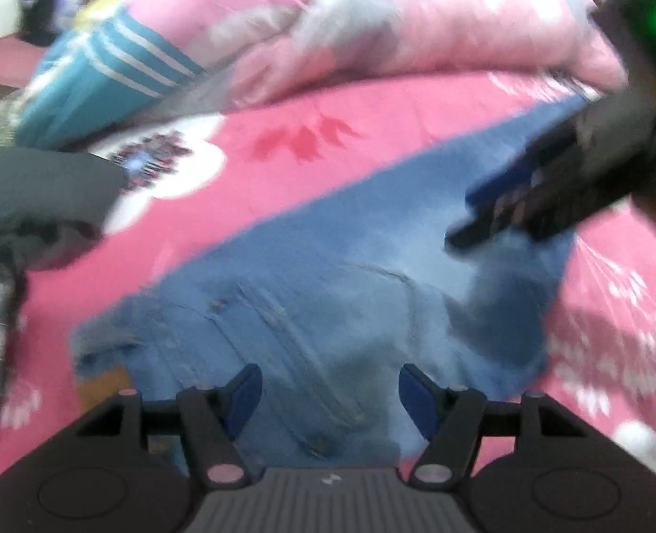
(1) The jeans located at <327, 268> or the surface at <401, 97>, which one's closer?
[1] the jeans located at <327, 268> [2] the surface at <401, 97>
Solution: [1] the jeans located at <327, 268>
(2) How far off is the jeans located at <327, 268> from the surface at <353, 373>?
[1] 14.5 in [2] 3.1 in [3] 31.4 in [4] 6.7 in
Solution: [2] 3.1 in
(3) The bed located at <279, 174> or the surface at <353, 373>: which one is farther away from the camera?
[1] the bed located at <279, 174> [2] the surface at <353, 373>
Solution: [1] the bed located at <279, 174>
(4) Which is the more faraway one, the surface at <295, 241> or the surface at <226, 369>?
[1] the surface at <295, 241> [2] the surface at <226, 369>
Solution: [1] the surface at <295, 241>
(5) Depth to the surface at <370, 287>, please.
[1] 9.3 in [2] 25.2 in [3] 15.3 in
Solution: [1] 9.3 in
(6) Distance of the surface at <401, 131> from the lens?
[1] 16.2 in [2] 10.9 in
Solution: [1] 16.2 in
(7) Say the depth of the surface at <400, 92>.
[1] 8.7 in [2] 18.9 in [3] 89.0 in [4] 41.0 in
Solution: [2] 18.9 in
